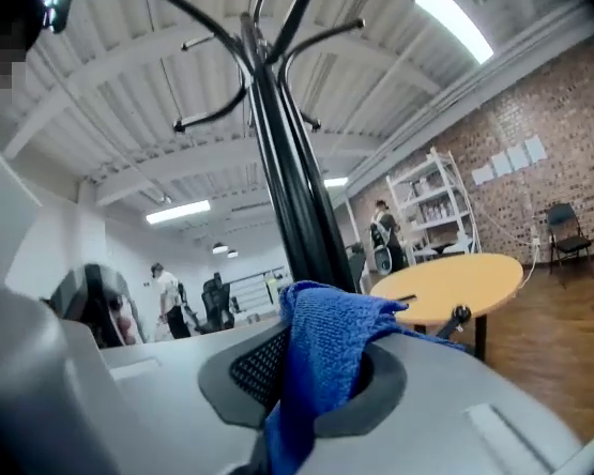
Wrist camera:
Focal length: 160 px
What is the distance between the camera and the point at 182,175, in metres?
About 2.18 metres

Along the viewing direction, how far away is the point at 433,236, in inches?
About 101 inches

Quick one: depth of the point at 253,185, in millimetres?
About 3958 millimetres

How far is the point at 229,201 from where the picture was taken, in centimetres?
About 427 centimetres

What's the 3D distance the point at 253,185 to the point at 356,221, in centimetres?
About 331 centimetres

